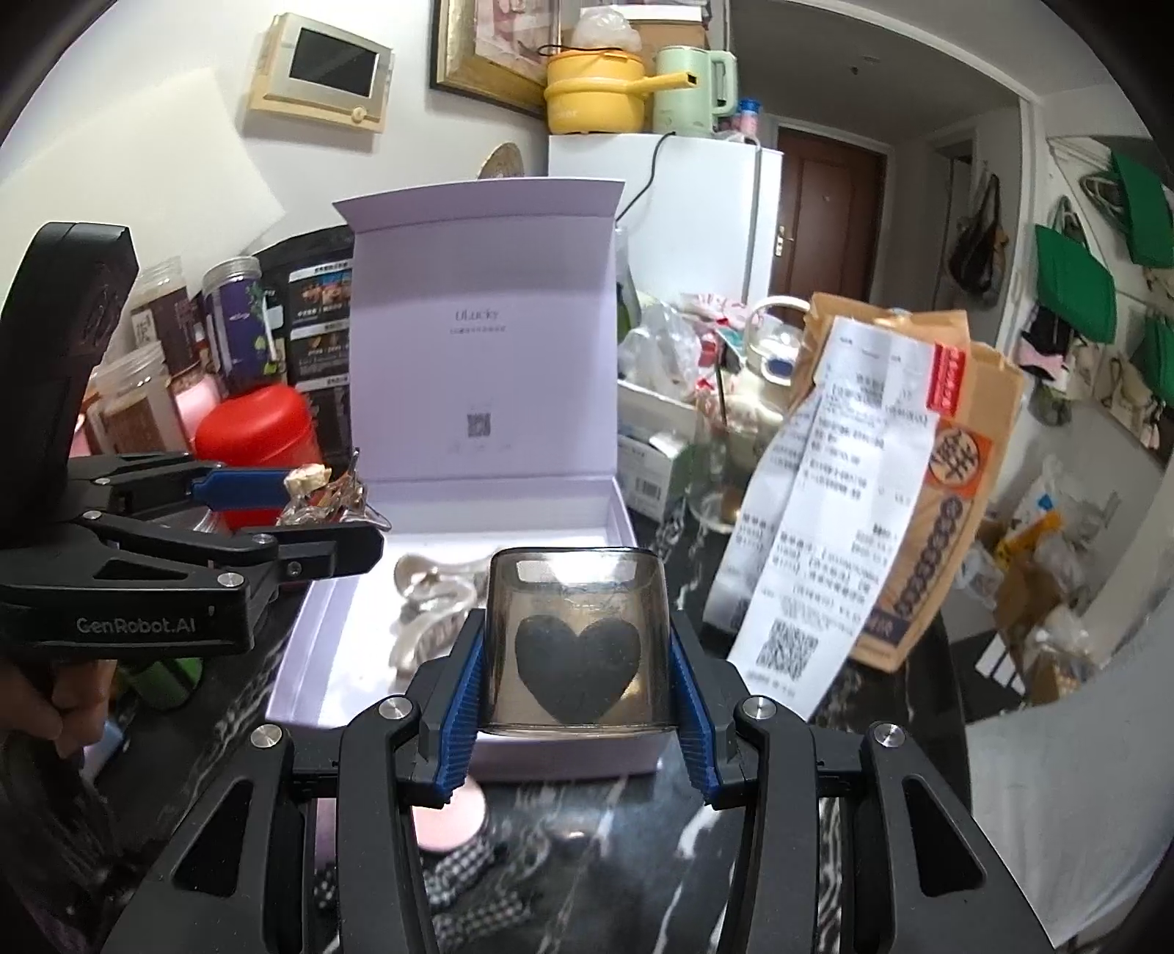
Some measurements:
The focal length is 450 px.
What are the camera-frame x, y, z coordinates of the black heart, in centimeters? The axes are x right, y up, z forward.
(0.0, -3.9, 9.4)
